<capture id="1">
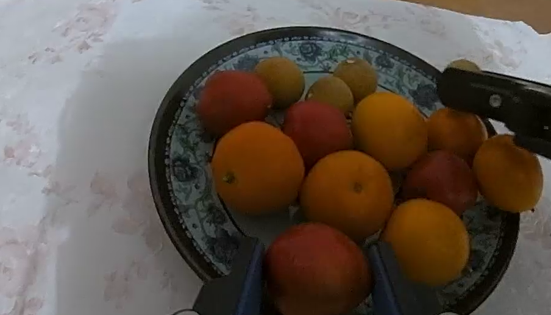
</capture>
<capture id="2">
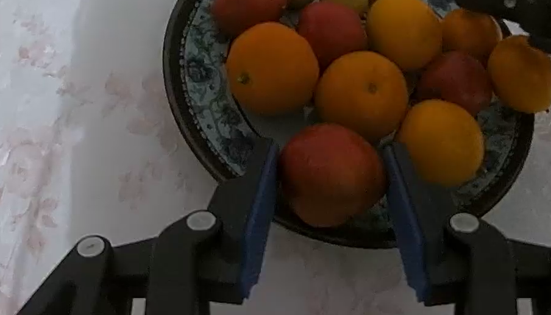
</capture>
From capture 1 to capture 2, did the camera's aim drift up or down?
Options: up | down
down

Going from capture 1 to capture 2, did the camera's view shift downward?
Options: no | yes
yes

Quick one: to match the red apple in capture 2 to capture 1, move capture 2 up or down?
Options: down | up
down

